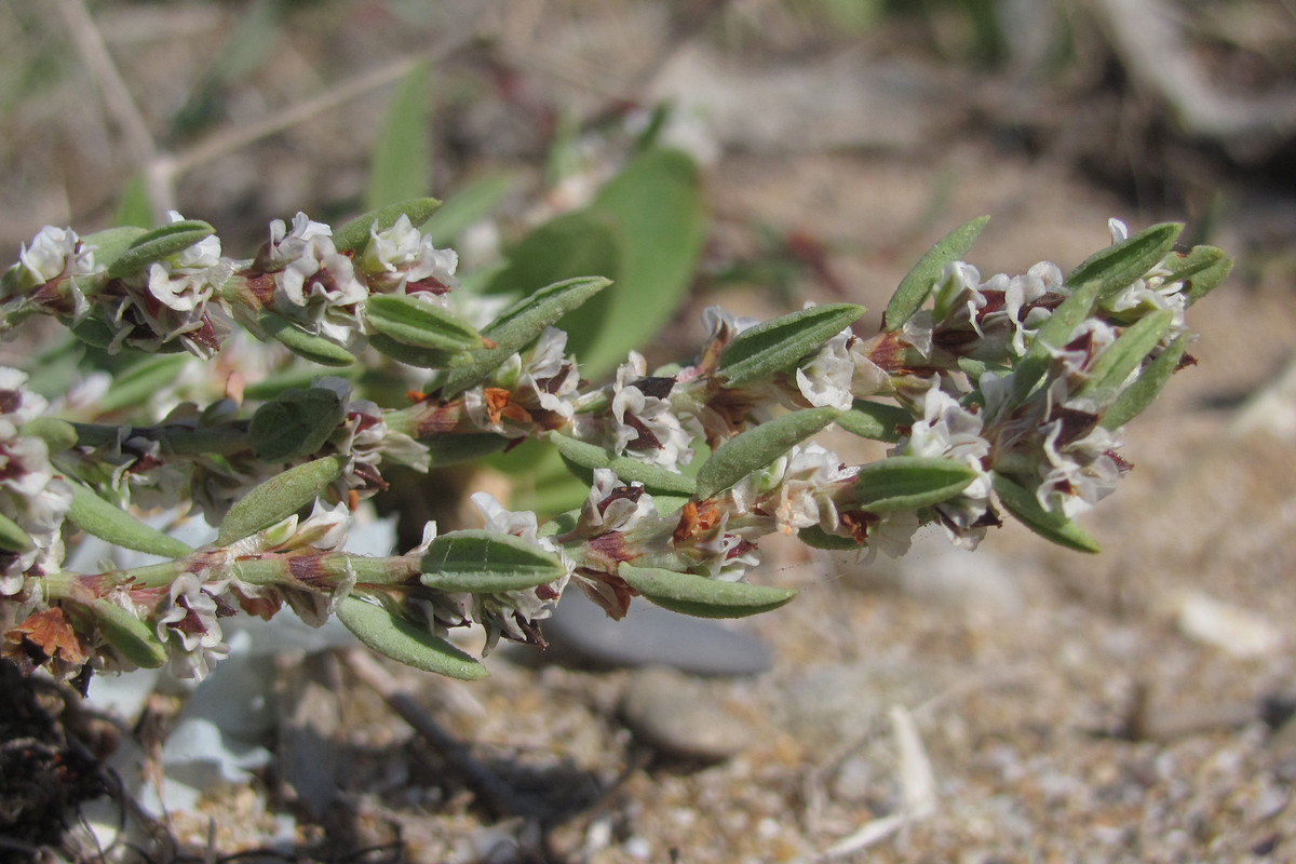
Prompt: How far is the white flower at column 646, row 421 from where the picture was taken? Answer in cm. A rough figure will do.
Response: Looks like 13 centimeters.

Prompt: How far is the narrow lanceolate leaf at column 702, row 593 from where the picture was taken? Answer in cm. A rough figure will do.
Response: Looks like 12 centimeters.

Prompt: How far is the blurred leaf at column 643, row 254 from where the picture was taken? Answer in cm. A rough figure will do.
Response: Looks like 21 centimeters.

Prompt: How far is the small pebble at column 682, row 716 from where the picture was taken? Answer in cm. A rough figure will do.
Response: Looks like 18 centimeters.

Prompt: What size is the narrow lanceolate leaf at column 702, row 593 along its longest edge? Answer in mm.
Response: My estimate is 13 millimeters.

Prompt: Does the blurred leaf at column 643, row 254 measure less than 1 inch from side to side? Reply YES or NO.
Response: YES

